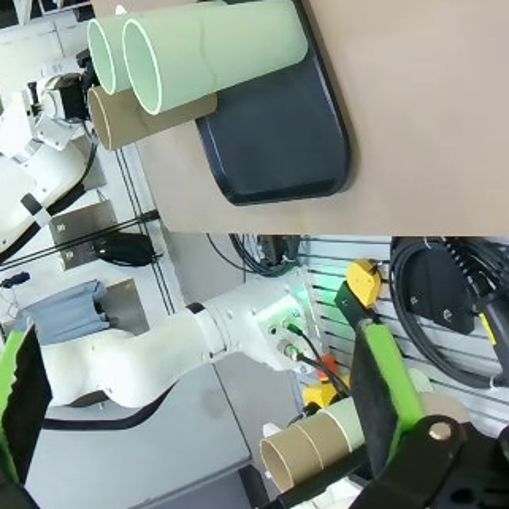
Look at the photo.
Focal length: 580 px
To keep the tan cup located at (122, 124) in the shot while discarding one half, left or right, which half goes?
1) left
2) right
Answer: 2) right
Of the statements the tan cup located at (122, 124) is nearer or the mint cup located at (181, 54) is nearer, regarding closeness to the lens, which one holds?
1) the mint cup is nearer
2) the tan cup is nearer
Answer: 1) the mint cup is nearer
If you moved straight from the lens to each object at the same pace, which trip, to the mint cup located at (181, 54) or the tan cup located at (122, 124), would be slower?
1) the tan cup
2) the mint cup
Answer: 1) the tan cup
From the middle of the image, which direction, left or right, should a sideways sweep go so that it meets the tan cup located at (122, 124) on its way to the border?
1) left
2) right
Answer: 1) left
